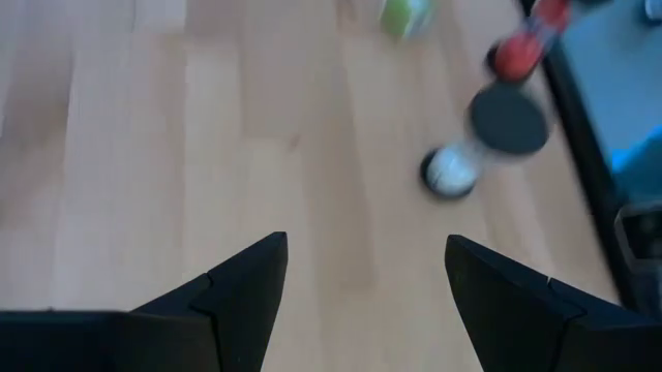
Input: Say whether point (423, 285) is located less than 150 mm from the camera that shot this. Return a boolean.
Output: false
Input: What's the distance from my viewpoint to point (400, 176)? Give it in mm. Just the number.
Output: 276
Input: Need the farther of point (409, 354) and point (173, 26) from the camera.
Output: point (173, 26)
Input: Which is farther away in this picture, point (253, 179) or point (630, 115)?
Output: point (630, 115)
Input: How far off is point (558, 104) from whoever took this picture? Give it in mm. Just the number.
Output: 310
